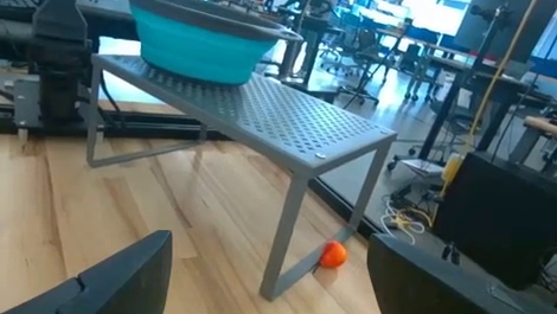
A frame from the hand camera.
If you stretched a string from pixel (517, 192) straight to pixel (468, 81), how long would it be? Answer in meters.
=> Roughly 0.97 m.
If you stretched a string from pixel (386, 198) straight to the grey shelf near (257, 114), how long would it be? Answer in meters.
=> Roughly 2.61 m.
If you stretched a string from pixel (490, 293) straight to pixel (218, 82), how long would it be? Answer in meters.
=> Roughly 0.41 m.
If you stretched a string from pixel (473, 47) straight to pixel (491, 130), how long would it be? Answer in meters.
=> Roughly 0.61 m.
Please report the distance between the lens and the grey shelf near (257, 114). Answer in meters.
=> Roughly 0.41 m.
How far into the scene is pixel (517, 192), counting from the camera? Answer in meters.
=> Roughly 2.17 m.
